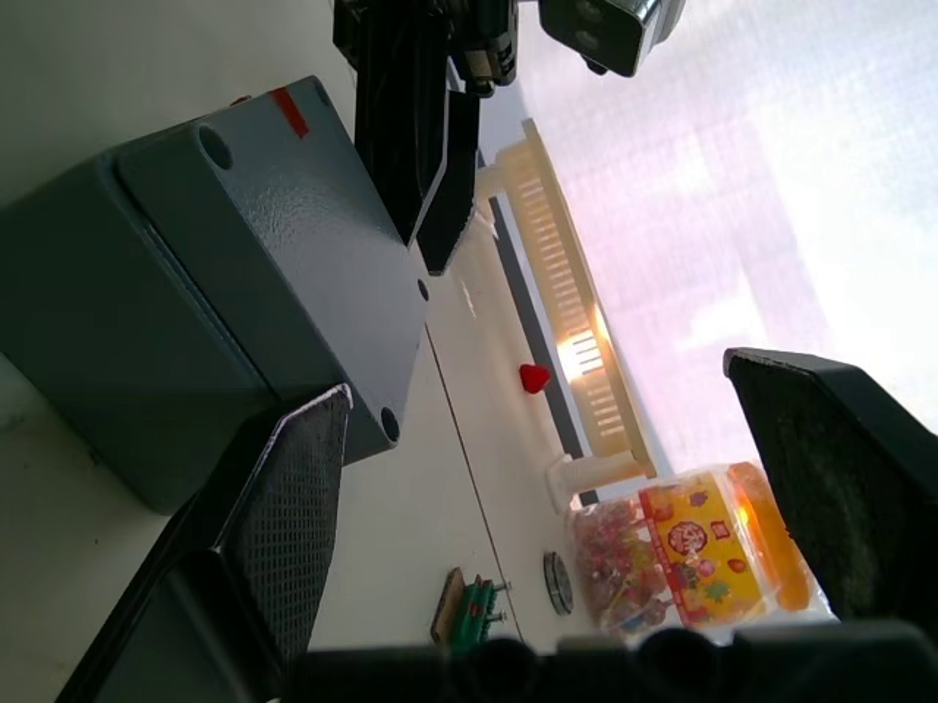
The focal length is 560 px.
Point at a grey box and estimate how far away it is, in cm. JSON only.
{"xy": [216, 271], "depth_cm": 9.1}
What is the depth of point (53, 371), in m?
0.098
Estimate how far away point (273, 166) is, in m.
0.101
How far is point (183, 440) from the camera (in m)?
0.106
